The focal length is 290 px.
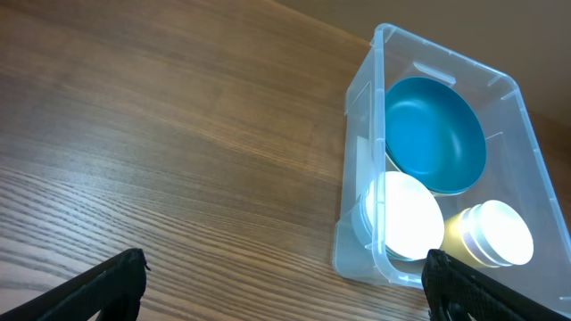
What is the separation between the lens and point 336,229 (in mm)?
414

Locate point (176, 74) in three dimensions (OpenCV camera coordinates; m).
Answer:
(-0.174, -0.137, 0.454)

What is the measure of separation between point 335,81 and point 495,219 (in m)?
0.346

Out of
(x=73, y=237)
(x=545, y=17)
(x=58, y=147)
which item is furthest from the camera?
(x=545, y=17)

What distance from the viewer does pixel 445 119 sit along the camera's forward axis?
516mm

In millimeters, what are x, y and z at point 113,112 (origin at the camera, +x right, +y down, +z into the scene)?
(-237, -67, 395)

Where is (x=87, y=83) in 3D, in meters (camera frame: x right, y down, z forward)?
(-0.279, -0.110, 0.403)

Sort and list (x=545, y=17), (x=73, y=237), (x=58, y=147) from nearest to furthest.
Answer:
1. (x=73, y=237)
2. (x=58, y=147)
3. (x=545, y=17)

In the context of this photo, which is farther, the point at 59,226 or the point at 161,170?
the point at 161,170

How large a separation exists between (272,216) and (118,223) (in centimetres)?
18.7

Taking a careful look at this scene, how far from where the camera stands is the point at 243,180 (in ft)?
1.335

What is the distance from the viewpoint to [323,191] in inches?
17.26

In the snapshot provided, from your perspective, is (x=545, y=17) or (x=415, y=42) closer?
(x=415, y=42)

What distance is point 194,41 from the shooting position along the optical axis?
49.6cm

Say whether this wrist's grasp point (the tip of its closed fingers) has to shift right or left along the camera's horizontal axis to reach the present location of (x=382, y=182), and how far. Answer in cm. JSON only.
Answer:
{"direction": "right", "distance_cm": 10.5}

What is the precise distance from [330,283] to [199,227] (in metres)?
0.184

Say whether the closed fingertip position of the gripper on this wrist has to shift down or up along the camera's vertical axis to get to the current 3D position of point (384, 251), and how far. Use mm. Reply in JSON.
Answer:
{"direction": "down", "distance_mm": 53}

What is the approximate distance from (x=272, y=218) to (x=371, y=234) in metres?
0.145

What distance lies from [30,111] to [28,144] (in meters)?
0.049

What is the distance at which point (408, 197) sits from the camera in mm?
386

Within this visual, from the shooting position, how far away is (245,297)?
341 millimetres

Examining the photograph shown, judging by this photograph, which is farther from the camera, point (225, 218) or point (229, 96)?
point (229, 96)

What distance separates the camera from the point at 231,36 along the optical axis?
52.8 centimetres

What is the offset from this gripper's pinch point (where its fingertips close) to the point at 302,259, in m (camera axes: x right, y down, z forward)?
(0.021, 0.096, 0.286)

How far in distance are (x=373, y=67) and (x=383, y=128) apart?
11.8 centimetres

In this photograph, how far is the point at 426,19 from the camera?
58.2 centimetres

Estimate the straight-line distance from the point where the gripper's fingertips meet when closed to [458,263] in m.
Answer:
0.051
